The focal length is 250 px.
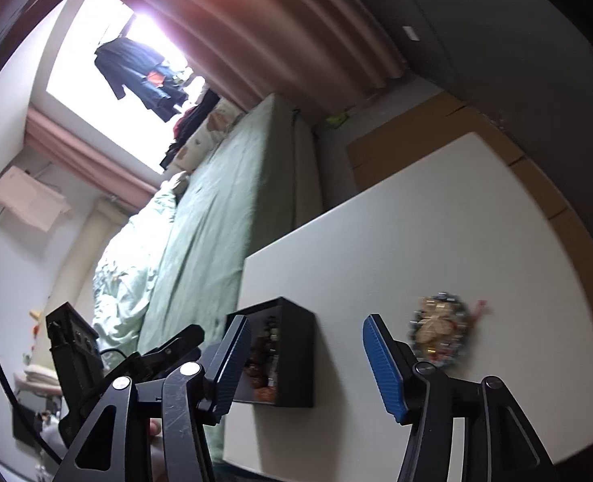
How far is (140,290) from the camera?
942 mm

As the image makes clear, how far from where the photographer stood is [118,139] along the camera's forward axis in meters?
1.638

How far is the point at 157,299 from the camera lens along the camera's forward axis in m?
0.848

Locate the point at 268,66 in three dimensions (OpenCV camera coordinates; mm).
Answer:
(-177, -1069, 1254)

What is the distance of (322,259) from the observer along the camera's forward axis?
328 millimetres

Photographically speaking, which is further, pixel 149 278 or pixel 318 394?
pixel 149 278

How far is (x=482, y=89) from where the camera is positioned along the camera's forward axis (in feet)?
1.947

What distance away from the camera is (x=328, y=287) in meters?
0.298

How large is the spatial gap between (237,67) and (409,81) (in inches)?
41.81

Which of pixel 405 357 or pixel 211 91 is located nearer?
pixel 405 357

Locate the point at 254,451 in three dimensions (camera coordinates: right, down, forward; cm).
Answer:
(-5.5, 25.8, 22.4)

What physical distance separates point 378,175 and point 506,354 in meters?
0.977

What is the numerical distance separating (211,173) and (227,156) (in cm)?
12.5

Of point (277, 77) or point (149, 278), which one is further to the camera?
point (277, 77)

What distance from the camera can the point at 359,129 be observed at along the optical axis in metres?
1.313

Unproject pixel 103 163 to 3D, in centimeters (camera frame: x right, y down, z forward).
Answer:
(-166.9, -70.4, 160.8)

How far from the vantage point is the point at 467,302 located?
172 millimetres

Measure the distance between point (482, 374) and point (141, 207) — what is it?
2.458 m

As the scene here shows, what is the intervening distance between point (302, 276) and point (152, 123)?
2.348 m

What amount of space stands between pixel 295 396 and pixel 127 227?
64.30 inches

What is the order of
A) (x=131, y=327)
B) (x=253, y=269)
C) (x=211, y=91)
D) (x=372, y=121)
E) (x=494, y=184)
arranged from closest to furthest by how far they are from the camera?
1. (x=494, y=184)
2. (x=253, y=269)
3. (x=131, y=327)
4. (x=372, y=121)
5. (x=211, y=91)

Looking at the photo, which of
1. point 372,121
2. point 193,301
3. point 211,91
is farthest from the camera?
point 211,91

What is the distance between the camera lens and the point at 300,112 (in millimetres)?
1494
